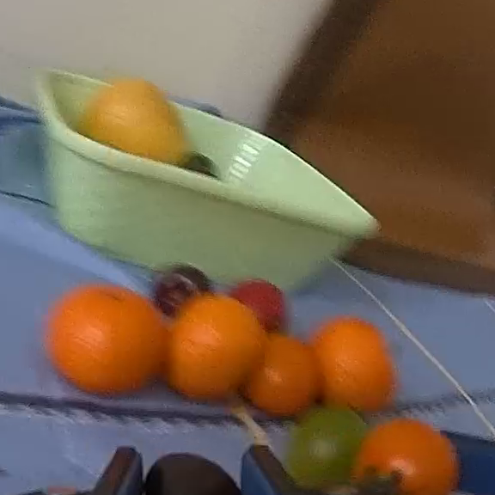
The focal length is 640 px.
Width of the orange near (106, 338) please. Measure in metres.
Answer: 0.040 metres
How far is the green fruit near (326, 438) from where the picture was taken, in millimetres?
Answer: 206 millimetres
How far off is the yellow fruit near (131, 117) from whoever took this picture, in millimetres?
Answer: 354 millimetres
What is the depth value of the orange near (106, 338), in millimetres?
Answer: 199 millimetres
